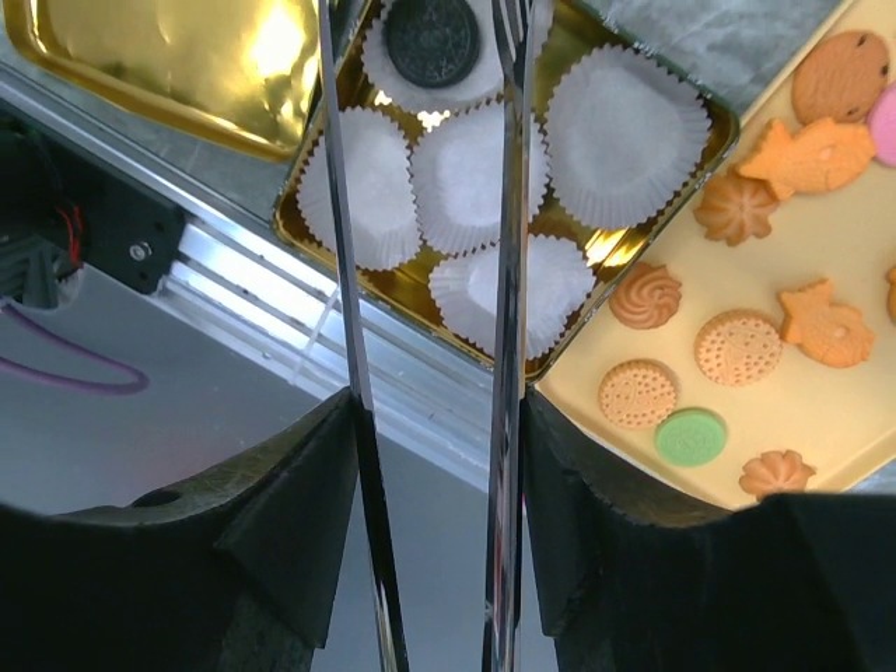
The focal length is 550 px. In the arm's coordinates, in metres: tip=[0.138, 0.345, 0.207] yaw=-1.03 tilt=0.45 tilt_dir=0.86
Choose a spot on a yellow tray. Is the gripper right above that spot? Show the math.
Yellow tray: at (819, 412)
Going straight down, the gripper lands at: (497, 234)
Error right in the image ≈ 0.205 m
Error up in the image ≈ -0.116 m
Image right, in the arm's axes = (cos(yaw), sin(yaw)) = (cos(-1.03), sin(-1.03)) = (0.515, -0.857)
Image up, in the arm's axes = (-sin(yaw), cos(yaw)) = (0.857, 0.515)
Move = error right * image right + error up * image up = 0.205 * (0.515, -0.857) + (-0.116) * (0.857, 0.515) = (0.006, -0.235) m
Goal = tip + move = (0.138, 0.345) + (0.006, -0.235) = (0.144, 0.110) m
Length of the move = sqrt(0.006^2 + (-0.235)^2) = 0.235 m
Lined up (within 0.02 m)? 0.235 >= 0.02, so no
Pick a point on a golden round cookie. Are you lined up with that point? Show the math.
Golden round cookie: at (636, 395)
Going straight down, the gripper lands at: (497, 234)
Error right in the image ≈ 0.089 m
Error up in the image ≈ -0.106 m
Image right, in the arm's axes = (cos(yaw), sin(yaw)) = (cos(-1.03), sin(-1.03)) = (0.515, -0.857)
Image up, in the arm's axes = (-sin(yaw), cos(yaw)) = (0.857, 0.515)
Move = error right * image right + error up * image up = 0.089 * (0.515, -0.857) + (-0.106) * (0.857, 0.515) = (-0.045, -0.131) m
Goal = tip + move = (0.138, 0.345) + (-0.045, -0.131) = (0.093, 0.214) m
Length of the move = sqrt((-0.045)^2 + (-0.131)^2) = 0.139 m
Lined up (within 0.02 m)? 0.139 >= 0.02, so no
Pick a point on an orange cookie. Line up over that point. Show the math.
Orange cookie: at (738, 346)
Going straight down, the gripper lands at: (497, 234)
Error right in the image ≈ 0.142 m
Error up in the image ≈ -0.068 m
Image right, in the arm's axes = (cos(yaw), sin(yaw)) = (cos(-1.03), sin(-1.03)) = (0.515, -0.857)
Image up, in the arm's axes = (-sin(yaw), cos(yaw)) = (0.857, 0.515)
Move = error right * image right + error up * image up = 0.142 * (0.515, -0.857) + (-0.068) * (0.857, 0.515) = (0.015, -0.157) m
Goal = tip + move = (0.138, 0.345) + (0.015, -0.157) = (0.153, 0.188) m
Length of the move = sqrt(0.015^2 + (-0.157)^2) = 0.158 m
Lined up already (within 0.02 m)? 0.158 >= 0.02, so no
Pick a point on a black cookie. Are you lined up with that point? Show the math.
Black cookie: at (430, 34)
Going straight down, the gripper lands at: (497, 234)
Error right in the image ≈ -0.036 m
Error up in the image ≈ 0.096 m
Image right, in the arm's axes = (cos(yaw), sin(yaw)) = (cos(-1.03), sin(-1.03)) = (0.515, -0.857)
Image up, in the arm's axes = (-sin(yaw), cos(yaw)) = (0.857, 0.515)
Move = error right * image right + error up * image up = -0.036 * (0.515, -0.857) + 0.096 * (0.857, 0.515) = (0.064, 0.080) m
Goal = tip + move = (0.138, 0.345) + (0.064, 0.080) = (0.202, 0.425) m
Length of the move = sqrt(0.064^2 + 0.080^2) = 0.102 m
Lined up (within 0.02 m)? 0.102 >= 0.02, so no
